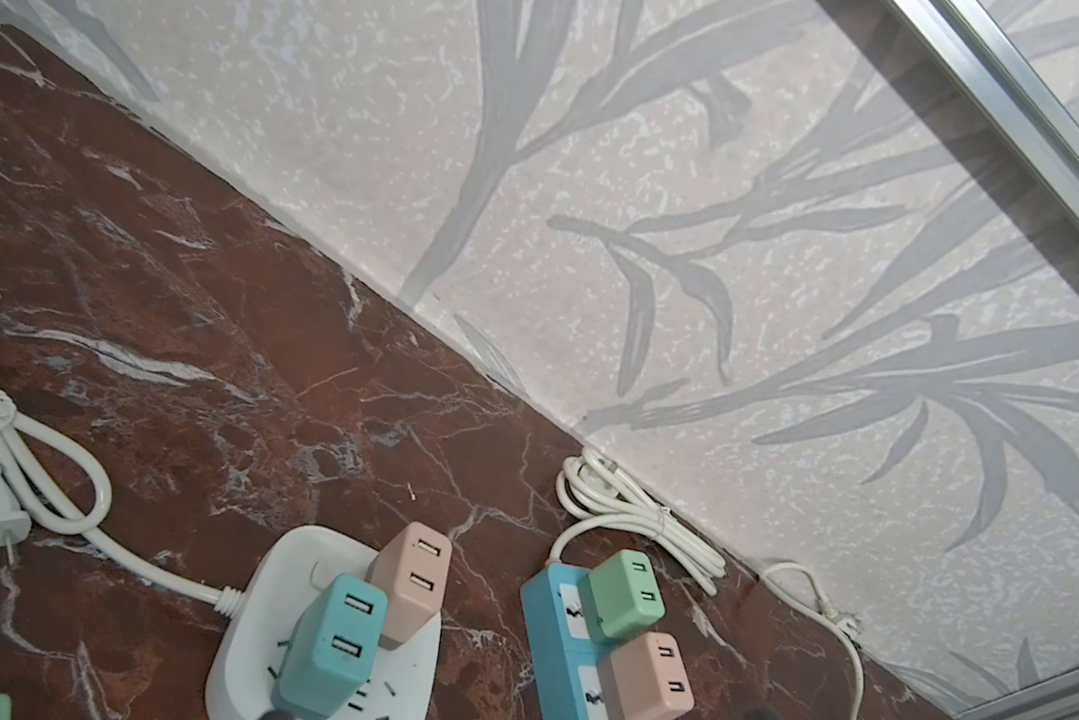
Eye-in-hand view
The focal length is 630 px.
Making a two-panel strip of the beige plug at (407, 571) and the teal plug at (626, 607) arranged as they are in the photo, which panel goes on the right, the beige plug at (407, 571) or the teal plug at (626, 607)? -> the teal plug
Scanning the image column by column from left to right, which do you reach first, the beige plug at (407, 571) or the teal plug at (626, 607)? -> the beige plug
